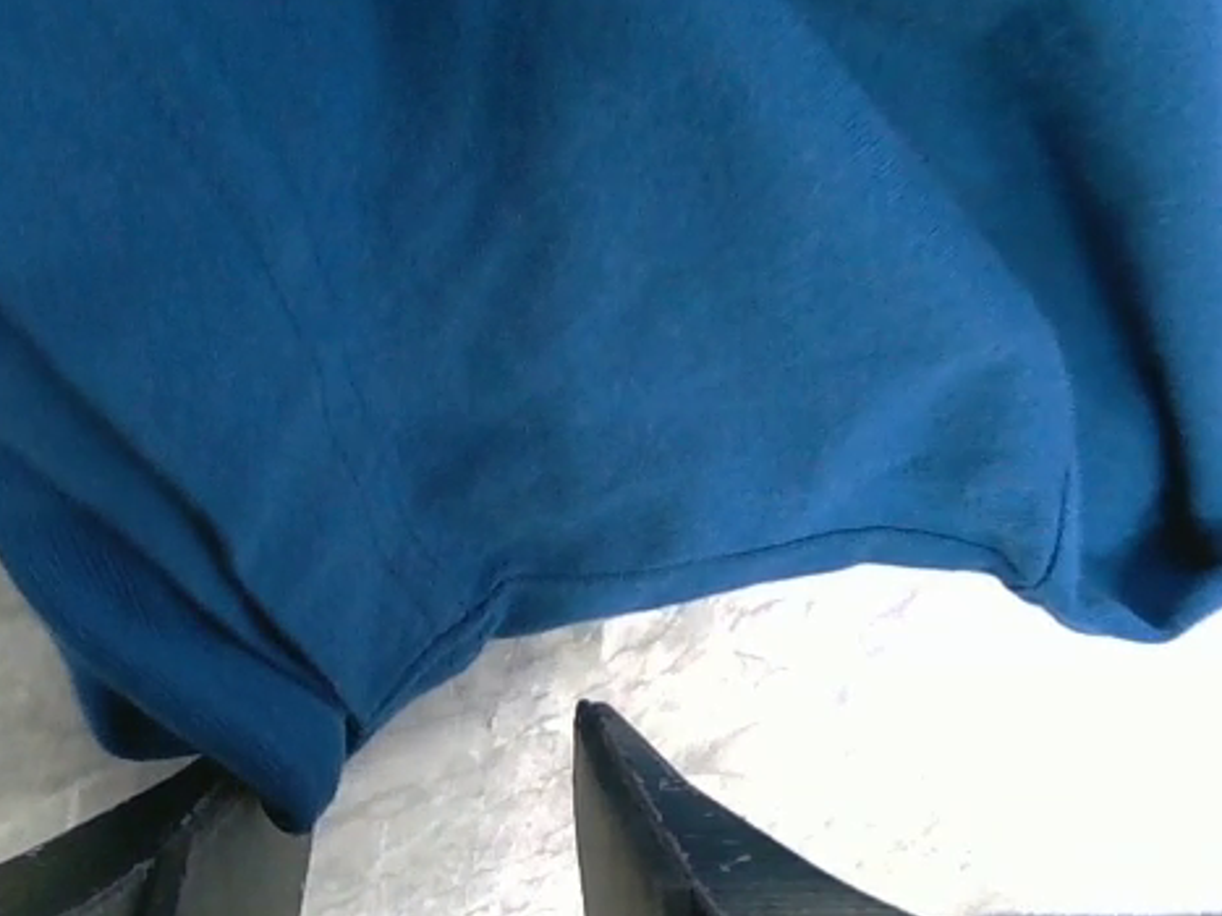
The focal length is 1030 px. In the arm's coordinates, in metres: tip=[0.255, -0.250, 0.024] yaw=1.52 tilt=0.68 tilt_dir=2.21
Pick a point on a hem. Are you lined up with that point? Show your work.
Hem: pixel (752, 566)
Going straight down, the gripper lands at: (417, 693)
Gap right in the image: about 0.062 m
Gap up in the image: about 0.009 m
Image right, in the arm's axes = (cos(yaw), sin(yaw)) = (cos(1.52), sin(1.52)) = (0.051, 0.999)
Image up, in the arm's axes = (-sin(yaw), cos(yaw)) = (-0.999, 0.051)
Move = gap right * image right + gap up * image up = 0.062 * (0.051, 0.999) + 0.009 * (-0.999, 0.051) = (-0.006, 0.062) m
New position = tip + move = (0.255, -0.250) + (-0.006, 0.062) = (0.249, -0.188) m
Distance to move = sqrt((-0.006)^2 + 0.062^2) = 0.062 m
Lined up (within 0.02 m)? 0.062 >= 0.02, so no
